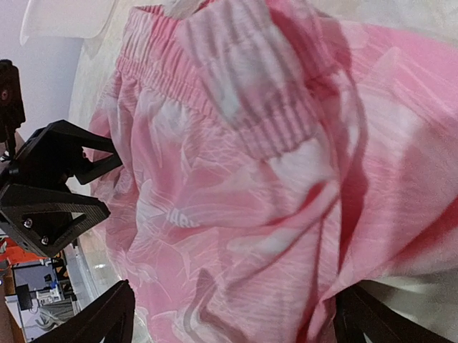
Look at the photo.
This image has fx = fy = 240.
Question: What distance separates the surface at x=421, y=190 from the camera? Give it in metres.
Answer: 0.067 m

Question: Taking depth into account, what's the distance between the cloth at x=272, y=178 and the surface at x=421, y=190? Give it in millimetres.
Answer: 55 mm

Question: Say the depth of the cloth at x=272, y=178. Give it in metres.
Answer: 0.069 m

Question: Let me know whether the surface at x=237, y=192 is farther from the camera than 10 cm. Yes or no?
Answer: no

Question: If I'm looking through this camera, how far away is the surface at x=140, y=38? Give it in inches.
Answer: 4.6 in

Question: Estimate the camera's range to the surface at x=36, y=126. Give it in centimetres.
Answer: 58.3 cm

